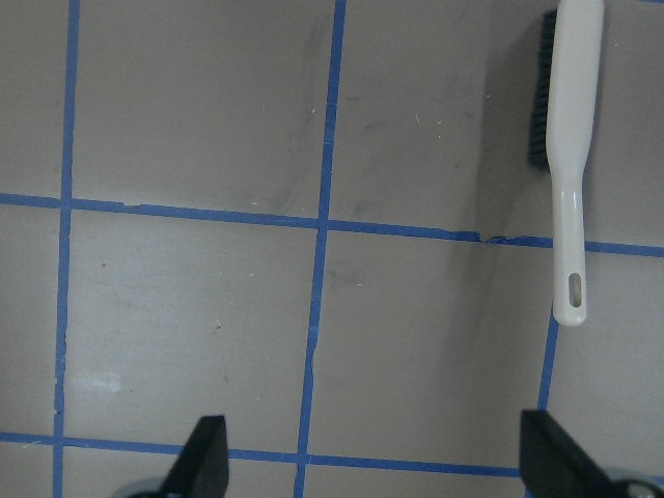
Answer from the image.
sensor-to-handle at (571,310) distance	38.4 cm
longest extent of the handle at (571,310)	12.2 cm
